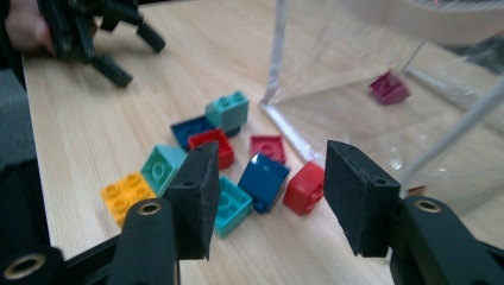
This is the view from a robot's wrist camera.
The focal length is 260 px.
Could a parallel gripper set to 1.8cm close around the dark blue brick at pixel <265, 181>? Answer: No
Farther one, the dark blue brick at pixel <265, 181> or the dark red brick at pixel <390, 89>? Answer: The dark red brick
